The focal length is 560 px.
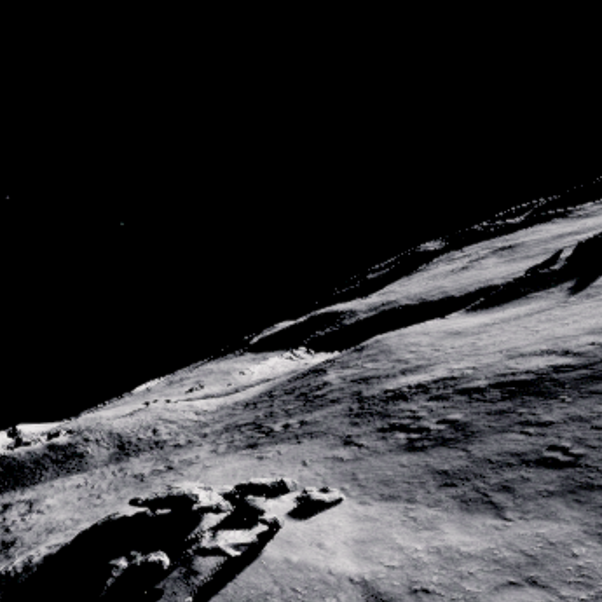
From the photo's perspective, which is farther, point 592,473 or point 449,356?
point 449,356

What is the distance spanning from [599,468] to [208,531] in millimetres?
8563

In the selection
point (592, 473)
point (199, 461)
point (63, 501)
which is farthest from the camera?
point (63, 501)

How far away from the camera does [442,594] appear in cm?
892

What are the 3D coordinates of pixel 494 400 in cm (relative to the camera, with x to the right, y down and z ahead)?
(566, 315, 1738)

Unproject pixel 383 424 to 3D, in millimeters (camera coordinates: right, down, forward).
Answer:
(2666, 4306, 18870)

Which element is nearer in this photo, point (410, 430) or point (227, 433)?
point (410, 430)

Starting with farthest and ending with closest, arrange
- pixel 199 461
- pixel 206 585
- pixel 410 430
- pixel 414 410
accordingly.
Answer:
pixel 199 461, pixel 414 410, pixel 410 430, pixel 206 585

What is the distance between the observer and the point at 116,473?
3034cm

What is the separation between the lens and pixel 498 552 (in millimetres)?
9707

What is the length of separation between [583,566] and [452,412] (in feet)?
28.7

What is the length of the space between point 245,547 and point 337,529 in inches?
105

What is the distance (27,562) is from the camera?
46.9 ft

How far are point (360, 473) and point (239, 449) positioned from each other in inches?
363

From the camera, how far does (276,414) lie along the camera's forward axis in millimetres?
27849

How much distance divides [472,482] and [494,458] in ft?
3.73

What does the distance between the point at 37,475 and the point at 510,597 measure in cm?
3551

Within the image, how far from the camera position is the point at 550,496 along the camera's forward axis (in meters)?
11.2

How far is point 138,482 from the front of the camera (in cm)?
2518

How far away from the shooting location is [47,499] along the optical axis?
29.8 meters

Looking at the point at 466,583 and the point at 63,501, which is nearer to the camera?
the point at 466,583

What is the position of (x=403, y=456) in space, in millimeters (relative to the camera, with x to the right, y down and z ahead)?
(2770, 4399, 15453)

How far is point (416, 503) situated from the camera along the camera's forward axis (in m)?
12.5
